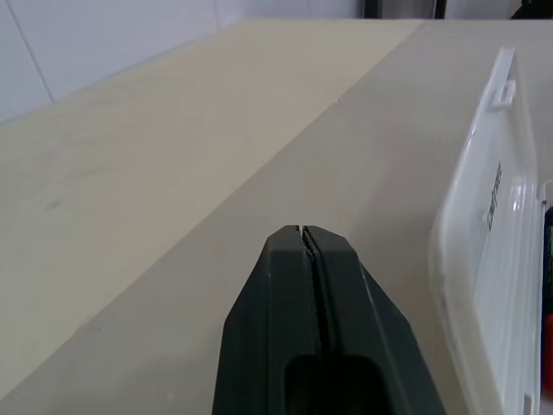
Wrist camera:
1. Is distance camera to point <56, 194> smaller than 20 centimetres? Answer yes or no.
No.
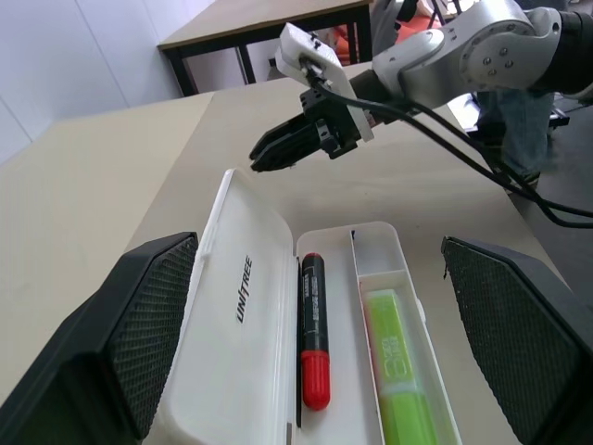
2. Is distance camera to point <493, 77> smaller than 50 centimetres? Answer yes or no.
Yes.
